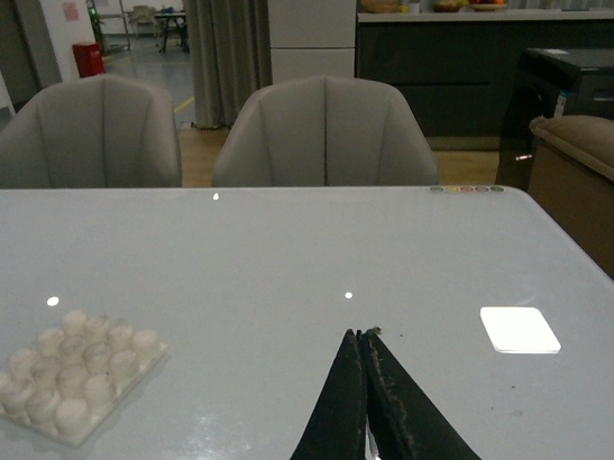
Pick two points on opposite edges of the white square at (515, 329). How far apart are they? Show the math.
Real size ≈ 7.4 cm
Endpoints: (486, 329), (551, 329)
Size in the image = 551 − 486 = 65 px
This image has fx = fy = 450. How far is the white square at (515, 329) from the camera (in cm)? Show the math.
Distance from the camera = focal length × real size / size in the image = 450 × 7.4 / 65 = 51.2 cm
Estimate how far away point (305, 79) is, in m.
1.01
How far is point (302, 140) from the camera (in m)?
0.98
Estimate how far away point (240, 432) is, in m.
0.39
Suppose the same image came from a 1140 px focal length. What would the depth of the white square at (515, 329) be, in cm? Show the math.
Distance from the camera = focal length × real size / size in the image = 1140 × 7.4 / 65 = 129.8 cm
